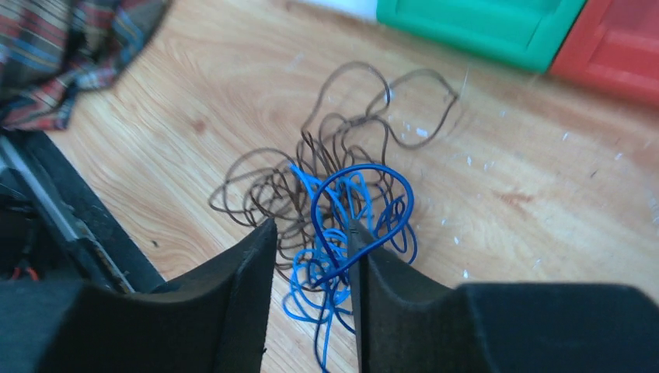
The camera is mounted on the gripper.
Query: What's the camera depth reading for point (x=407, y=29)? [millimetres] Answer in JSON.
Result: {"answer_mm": 234}
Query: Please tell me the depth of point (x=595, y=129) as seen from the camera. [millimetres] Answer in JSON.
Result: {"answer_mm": 205}
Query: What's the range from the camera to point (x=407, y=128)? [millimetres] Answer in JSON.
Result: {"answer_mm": 244}
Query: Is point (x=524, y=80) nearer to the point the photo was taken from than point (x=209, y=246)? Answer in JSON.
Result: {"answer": true}
